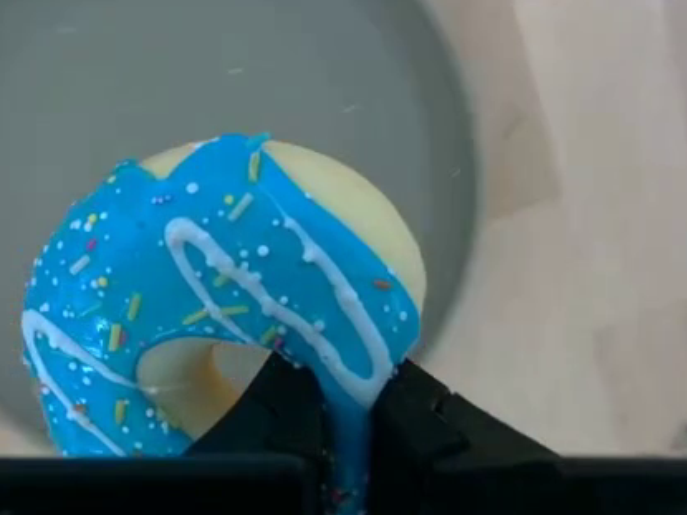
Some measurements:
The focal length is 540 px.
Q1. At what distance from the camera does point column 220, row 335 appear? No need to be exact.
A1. The camera is 8cm from point column 220, row 335.

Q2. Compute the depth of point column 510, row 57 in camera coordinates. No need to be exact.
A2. I'd estimate 19cm.

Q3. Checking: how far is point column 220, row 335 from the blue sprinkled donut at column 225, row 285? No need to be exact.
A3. Estimated: 1cm.

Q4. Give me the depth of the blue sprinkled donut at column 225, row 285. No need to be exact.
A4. Looks like 8cm.

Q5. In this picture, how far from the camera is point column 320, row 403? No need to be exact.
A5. Looks like 7cm.

